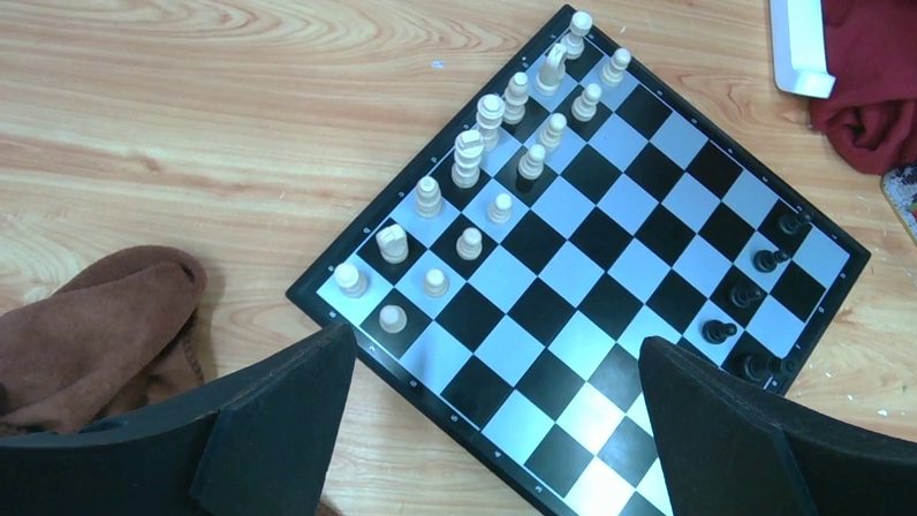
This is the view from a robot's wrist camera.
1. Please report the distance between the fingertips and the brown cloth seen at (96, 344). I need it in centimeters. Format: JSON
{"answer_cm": 24.2}
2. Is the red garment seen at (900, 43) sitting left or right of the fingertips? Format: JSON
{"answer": "right"}
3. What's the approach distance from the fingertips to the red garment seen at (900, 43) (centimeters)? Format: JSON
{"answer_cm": 25.9}
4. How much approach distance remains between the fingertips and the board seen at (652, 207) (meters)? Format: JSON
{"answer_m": 0.172}
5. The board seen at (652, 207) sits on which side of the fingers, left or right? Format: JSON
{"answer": "right"}
